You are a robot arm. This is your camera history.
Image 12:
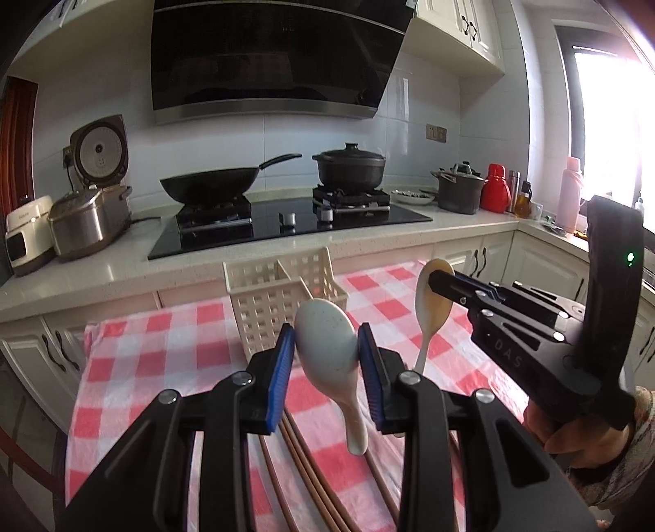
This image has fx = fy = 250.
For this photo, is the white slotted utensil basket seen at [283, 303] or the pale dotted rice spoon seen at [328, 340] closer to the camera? pale dotted rice spoon
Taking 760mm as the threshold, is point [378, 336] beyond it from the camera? no
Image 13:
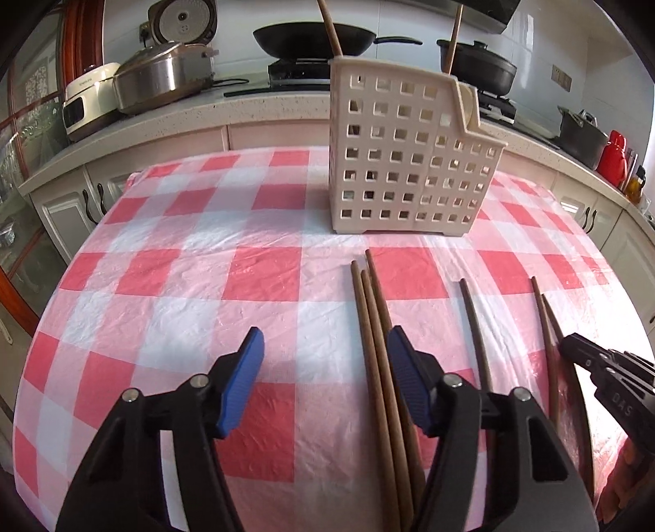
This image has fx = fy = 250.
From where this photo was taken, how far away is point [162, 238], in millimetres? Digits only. 220
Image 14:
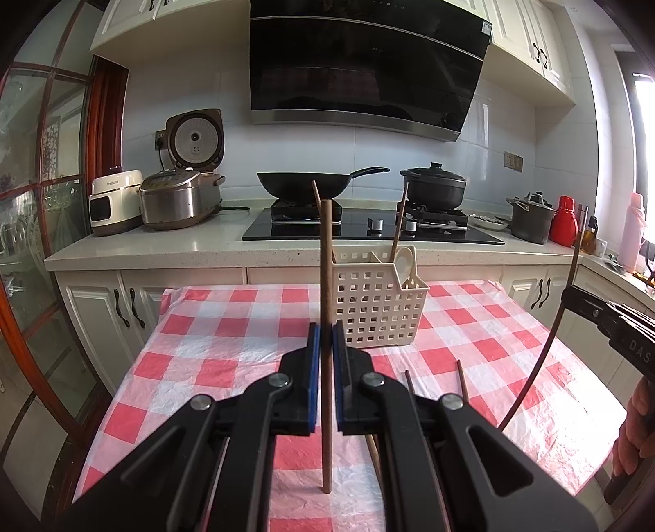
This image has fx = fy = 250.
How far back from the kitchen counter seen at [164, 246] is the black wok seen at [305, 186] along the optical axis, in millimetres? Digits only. 147
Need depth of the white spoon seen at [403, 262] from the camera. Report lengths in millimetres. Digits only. 416
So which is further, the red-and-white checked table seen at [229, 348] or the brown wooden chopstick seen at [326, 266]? red-and-white checked table
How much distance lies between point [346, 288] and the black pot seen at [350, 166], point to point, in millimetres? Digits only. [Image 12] 404
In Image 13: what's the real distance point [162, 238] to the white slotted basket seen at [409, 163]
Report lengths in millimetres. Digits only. 243
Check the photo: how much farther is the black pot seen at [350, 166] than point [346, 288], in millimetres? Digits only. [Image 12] 176
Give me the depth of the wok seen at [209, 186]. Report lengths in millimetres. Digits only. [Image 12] 588
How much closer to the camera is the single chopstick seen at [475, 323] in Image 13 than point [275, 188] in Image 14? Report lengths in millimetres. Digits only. 572
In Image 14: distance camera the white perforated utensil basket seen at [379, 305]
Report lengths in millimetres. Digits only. 356
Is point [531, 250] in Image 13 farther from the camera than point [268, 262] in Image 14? no
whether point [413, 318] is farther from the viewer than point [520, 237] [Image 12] no
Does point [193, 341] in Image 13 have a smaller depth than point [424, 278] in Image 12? yes
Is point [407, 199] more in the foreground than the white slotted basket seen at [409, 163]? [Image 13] no
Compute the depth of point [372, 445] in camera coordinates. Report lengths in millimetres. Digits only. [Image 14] 227
